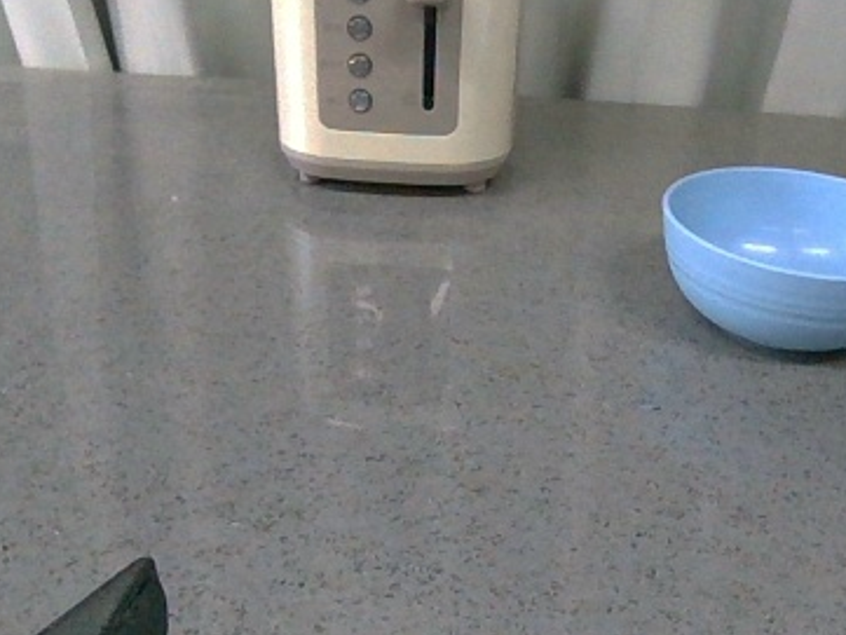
The range from the camera to the bowl located at [753, 277] is 39.5 centimetres.
Taken left-right from the claw, the bowl located at [753, 277] is located 11.6 centimetres to the right.
